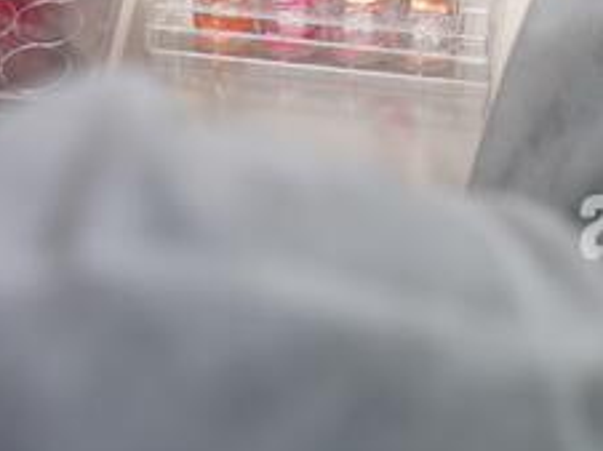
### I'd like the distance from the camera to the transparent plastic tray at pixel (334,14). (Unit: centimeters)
95.3 cm

